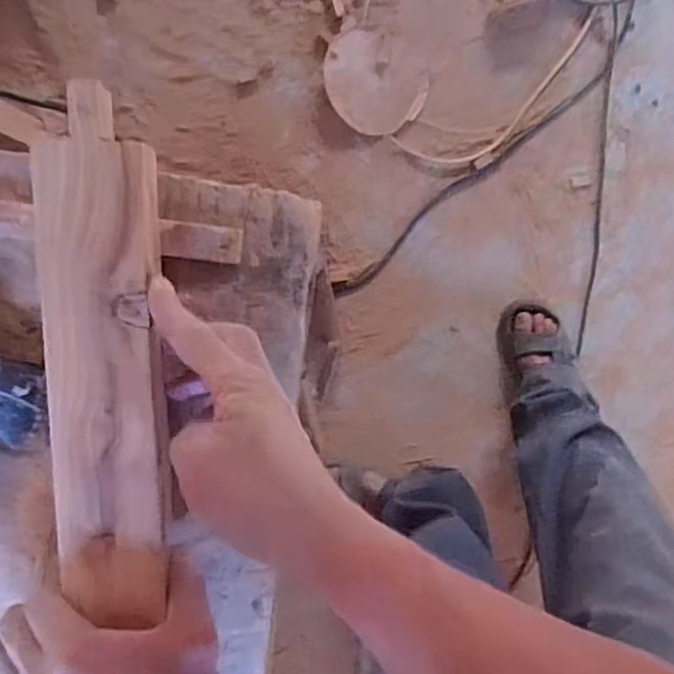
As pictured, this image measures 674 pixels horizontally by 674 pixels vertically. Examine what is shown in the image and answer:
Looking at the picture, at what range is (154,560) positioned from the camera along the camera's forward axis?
0.390 metres

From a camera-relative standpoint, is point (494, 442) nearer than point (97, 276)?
No

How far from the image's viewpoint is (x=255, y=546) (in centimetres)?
30.1

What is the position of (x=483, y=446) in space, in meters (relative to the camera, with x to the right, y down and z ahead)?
(0.245, 0.183, 1.134)

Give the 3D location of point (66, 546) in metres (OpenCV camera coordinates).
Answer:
(-0.154, 0.119, 0.384)

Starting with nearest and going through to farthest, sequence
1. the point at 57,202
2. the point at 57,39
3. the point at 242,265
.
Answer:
the point at 57,202 < the point at 242,265 < the point at 57,39

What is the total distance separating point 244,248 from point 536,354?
0.790 meters

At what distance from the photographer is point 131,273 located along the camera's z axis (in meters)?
0.366

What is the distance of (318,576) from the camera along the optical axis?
29.3 cm

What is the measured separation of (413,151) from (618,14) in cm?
38.6

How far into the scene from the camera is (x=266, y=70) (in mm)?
1051

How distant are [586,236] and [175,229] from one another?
2.920 feet

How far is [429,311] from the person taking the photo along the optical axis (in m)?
1.133

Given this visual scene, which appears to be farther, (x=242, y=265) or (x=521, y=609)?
(x=242, y=265)

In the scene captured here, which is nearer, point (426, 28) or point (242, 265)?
point (242, 265)

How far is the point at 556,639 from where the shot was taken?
0.880 ft

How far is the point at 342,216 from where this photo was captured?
111.2 cm

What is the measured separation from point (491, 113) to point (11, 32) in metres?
0.745

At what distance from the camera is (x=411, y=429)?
1134 mm

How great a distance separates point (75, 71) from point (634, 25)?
0.876 metres

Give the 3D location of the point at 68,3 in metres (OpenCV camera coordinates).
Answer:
(-0.401, -0.497, 1.009)

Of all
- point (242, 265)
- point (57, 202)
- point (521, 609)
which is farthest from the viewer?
point (242, 265)

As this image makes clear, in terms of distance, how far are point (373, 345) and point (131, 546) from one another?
768 millimetres
